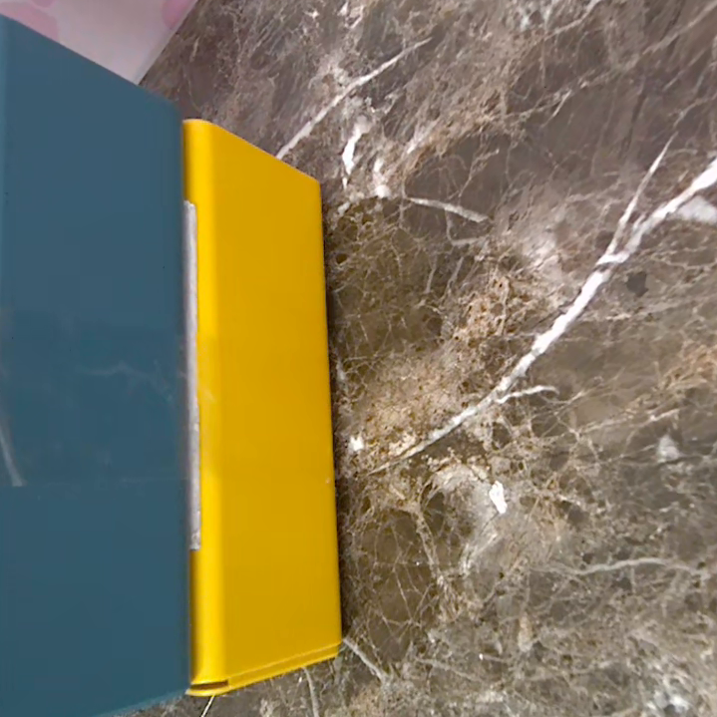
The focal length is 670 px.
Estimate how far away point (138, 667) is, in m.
0.21
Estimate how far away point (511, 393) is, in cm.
26.3
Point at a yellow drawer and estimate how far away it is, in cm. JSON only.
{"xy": [264, 401], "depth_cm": 27.1}
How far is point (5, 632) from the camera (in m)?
0.18
